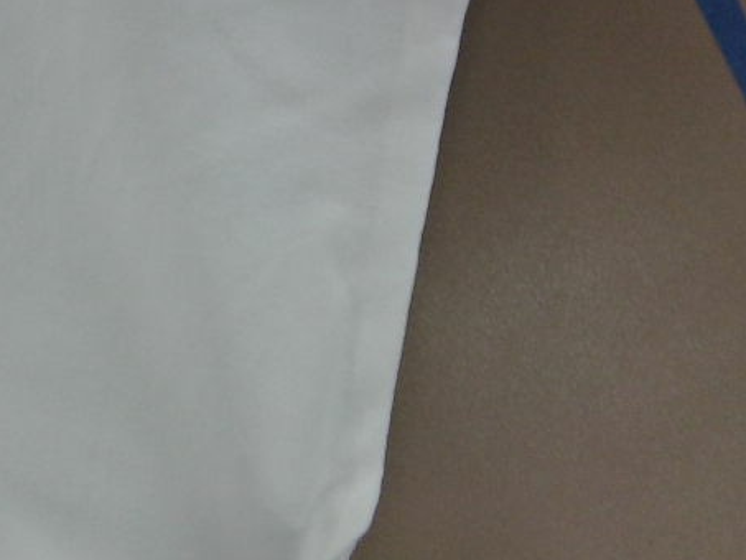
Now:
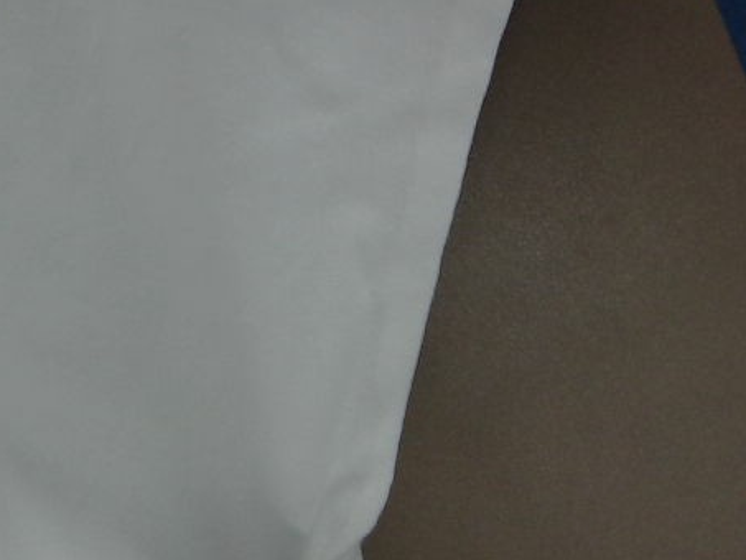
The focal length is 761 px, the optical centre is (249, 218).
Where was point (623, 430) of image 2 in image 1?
[673, 546]
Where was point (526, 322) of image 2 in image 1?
[570, 440]
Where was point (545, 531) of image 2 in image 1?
out of view
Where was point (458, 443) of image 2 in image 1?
out of view
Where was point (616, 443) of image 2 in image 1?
out of view
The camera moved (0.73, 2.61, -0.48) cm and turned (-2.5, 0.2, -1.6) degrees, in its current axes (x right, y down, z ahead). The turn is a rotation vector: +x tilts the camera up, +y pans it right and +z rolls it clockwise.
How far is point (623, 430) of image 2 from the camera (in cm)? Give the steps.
Same point in image 1: (673, 546)
Lens distortion: small
Without the rotation = (673, 546) rotated by (2.5, -0.2, 1.6) degrees = (653, 518)
Parallax in y = 518 − 430 = 88 px
Pixels from centre = 518 − 218 = 300 px
Depth = (focal length × move down − pixels from centre × move ahead) ÷ parallax = (761 × 2.61 − 300 × (-0.48)) ÷ 88 = (1986.21 − (-144)) ÷ 88 = 2130.21 ÷ 88 = 24.2 cm
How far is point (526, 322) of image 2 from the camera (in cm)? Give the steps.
Same point in image 1: (570, 440)
Lens distortion: small
Without the rotation = (570, 440) rotated by (2.5, -0.2, 1.6) degrees = (557, 413)
Parallax in y = 413 − 322 = 91 px
Pixels from centre = 413 − 218 = 195 px
Depth = (focal length × move down − pixels from centre × move ahead) ÷ parallax = (761 × 2.61 − 195 × (-0.48)) ÷ 91 = (1986.21 − (-93.6)) ÷ 91 = 2079.81 ÷ 91 = 22.9 cm
